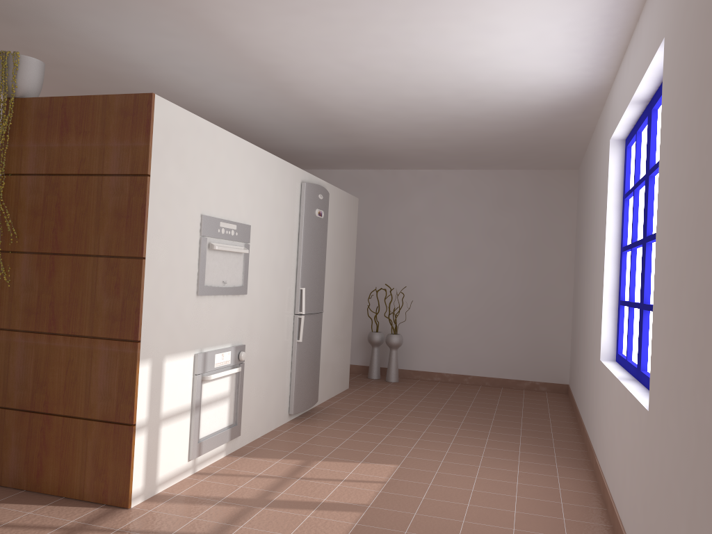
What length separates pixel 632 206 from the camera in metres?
3.96

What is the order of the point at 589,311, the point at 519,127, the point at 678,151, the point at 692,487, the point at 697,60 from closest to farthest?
1. the point at 692,487
2. the point at 697,60
3. the point at 678,151
4. the point at 589,311
5. the point at 519,127

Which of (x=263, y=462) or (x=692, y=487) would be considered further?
(x=263, y=462)

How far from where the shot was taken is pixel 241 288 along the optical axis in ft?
13.0

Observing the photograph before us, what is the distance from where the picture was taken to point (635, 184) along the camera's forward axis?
3.51 meters

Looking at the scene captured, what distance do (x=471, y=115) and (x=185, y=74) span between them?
2.19m

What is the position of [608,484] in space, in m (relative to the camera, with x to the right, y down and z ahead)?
(1.37, 1.18, 3.35)

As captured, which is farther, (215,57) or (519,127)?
(519,127)

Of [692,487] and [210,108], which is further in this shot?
[210,108]

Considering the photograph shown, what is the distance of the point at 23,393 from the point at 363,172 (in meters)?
5.13

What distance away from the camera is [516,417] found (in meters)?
5.45

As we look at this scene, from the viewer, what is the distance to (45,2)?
3.19 metres

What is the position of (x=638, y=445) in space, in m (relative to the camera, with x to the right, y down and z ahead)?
(1.15, 0.73, 2.51)

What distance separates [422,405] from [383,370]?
1696 millimetres

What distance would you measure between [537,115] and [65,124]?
337 centimetres

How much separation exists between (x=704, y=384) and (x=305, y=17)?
2.55 m

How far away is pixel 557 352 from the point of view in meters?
6.90

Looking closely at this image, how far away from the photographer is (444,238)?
7.29m

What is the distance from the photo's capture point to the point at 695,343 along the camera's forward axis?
172cm

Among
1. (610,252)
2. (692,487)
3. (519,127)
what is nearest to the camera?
(692,487)

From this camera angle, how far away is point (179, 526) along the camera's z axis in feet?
9.09

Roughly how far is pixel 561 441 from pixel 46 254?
3.75m

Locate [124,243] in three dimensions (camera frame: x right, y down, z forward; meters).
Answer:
(-1.12, -0.12, 2.99)
